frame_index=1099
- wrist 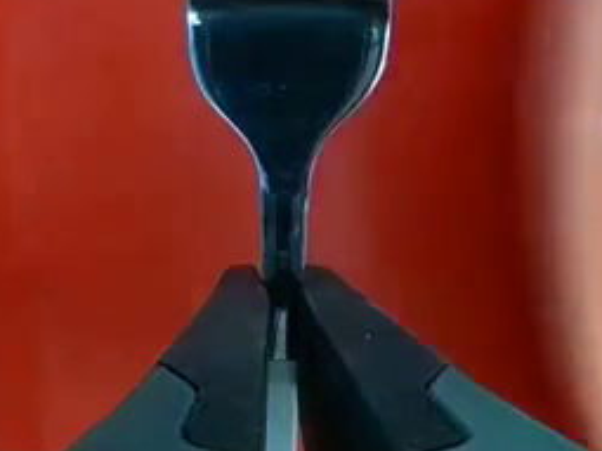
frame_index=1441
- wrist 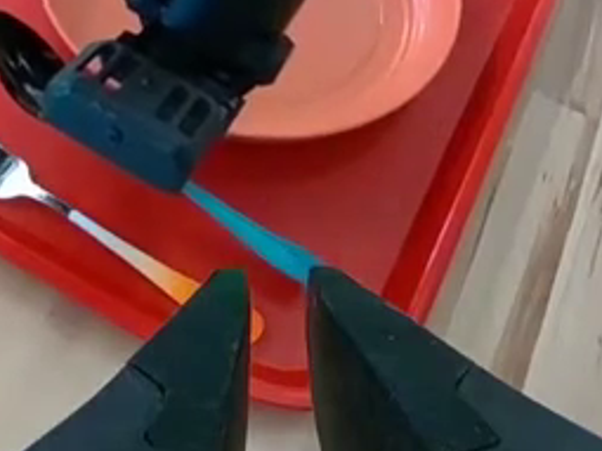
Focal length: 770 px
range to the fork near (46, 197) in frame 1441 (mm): 380
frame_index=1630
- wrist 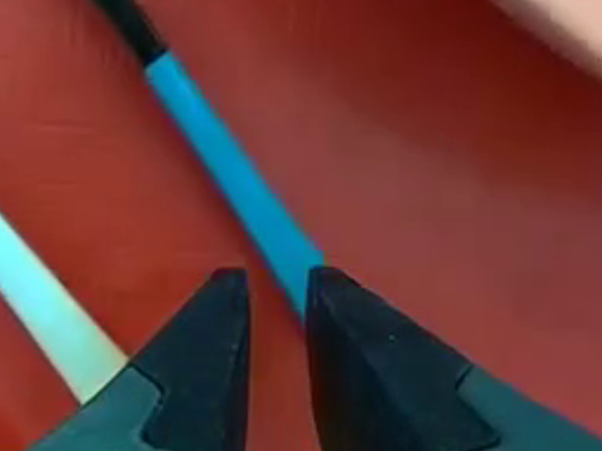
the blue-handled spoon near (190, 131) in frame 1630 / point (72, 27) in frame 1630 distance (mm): 24
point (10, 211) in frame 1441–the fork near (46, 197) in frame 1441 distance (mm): 20
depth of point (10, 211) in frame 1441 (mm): 379
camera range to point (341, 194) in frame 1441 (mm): 425
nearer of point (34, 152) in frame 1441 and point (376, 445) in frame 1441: point (376, 445) in frame 1441
